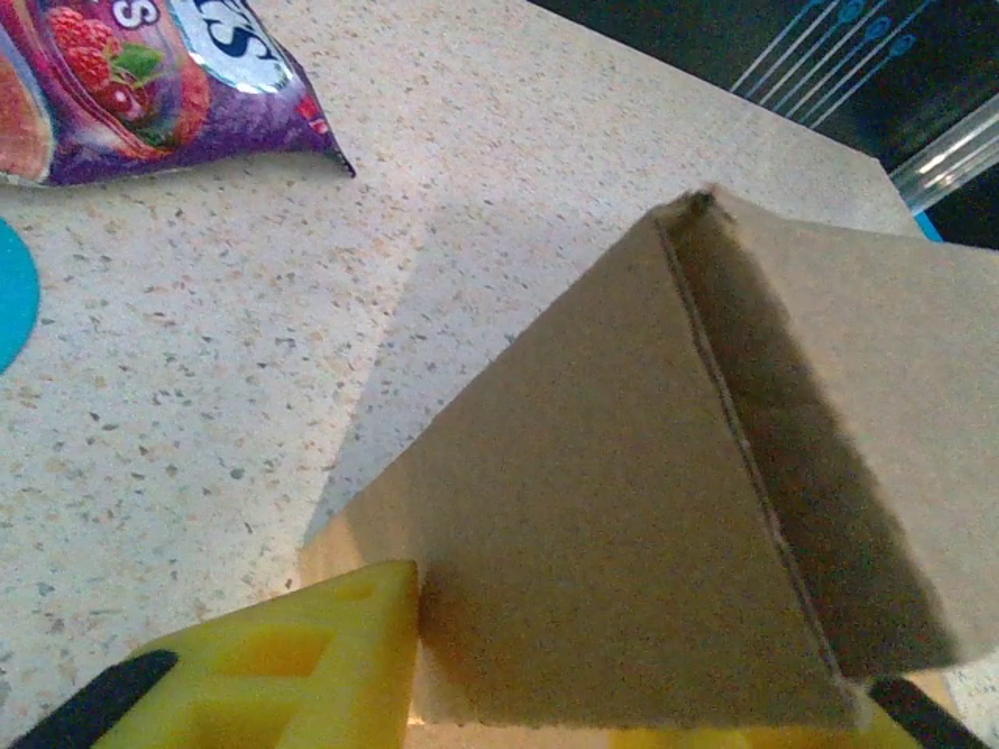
1. To close up the space between the gripper and the cardboard at (754, 378), which way should the gripper move sideways?
1. left
2. right
2
2. Would the purple snack packet at (116, 86) need to be nudged right or left to be horizontally centred in the image?
1. right
2. left
1
3. Toward the purple snack packet at (116, 86): does the cardboard at (754, 378) go closer to the camera or farther from the camera?
1. closer
2. farther
2
4. In the image, to move the cardboard at (754, 378) to the purple snack packet at (116, 86), is the direction down or up?
1. up
2. down
1
